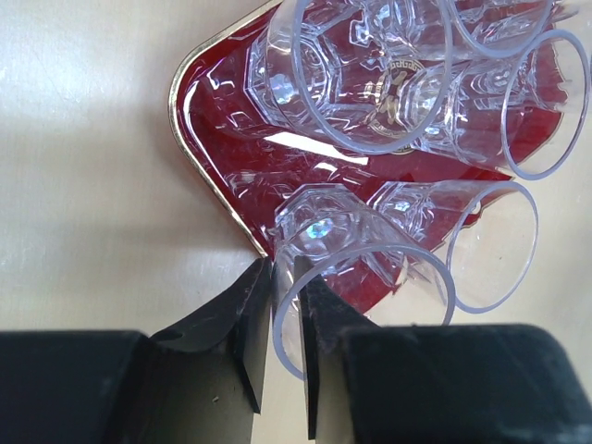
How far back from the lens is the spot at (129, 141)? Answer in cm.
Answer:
15.3 cm
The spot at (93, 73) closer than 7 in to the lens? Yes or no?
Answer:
yes
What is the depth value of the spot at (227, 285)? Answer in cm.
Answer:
18.8 cm
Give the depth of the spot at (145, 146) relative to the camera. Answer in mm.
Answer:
156 mm
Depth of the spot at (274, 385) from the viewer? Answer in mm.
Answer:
218 mm
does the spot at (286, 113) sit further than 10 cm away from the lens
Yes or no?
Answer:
yes
